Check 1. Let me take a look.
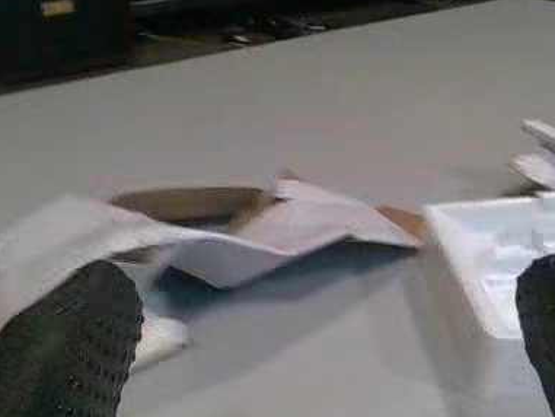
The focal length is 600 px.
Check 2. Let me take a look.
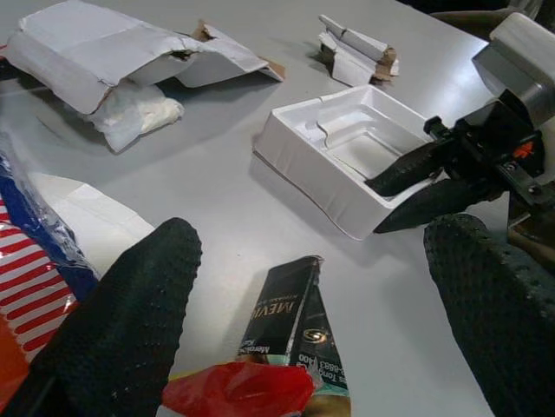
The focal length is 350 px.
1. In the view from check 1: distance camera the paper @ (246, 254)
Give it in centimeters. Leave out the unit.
25.8
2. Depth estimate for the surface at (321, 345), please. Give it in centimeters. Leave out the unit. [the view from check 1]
26.1
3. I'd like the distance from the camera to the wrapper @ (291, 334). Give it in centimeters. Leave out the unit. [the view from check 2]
12.5
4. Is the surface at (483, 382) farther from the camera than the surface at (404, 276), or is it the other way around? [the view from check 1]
surface at (404, 276)
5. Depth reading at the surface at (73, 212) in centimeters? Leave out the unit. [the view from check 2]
13.9
